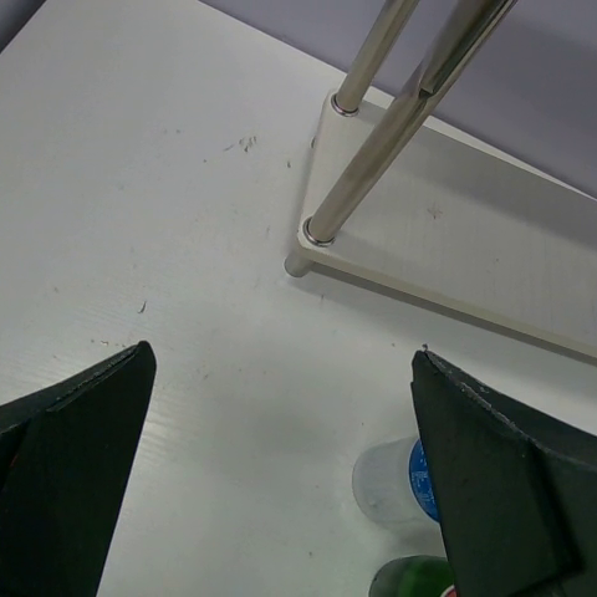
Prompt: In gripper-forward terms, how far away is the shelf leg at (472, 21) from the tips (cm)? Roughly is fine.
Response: Around 17 centimetres to go.

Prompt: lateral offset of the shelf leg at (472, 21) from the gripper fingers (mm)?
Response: Looks like 87 millimetres right.

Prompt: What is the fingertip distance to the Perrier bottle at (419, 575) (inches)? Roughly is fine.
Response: Close to 11 inches.

